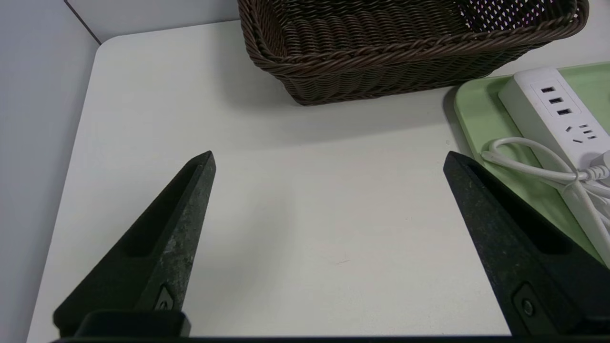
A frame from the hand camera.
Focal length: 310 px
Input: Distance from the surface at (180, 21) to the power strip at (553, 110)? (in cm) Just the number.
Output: 45
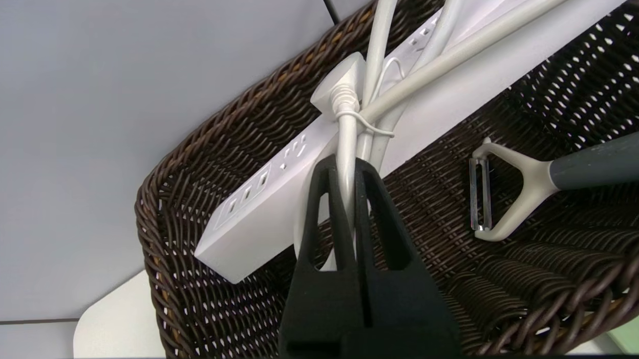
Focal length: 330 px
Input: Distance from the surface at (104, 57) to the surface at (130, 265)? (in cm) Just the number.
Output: 24
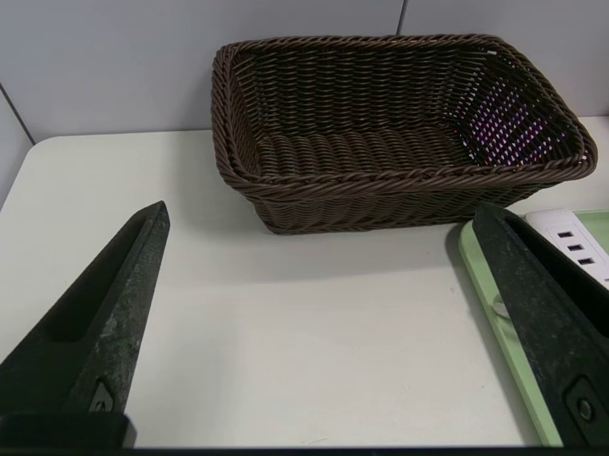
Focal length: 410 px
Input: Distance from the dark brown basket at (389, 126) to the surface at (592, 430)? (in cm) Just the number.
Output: 42
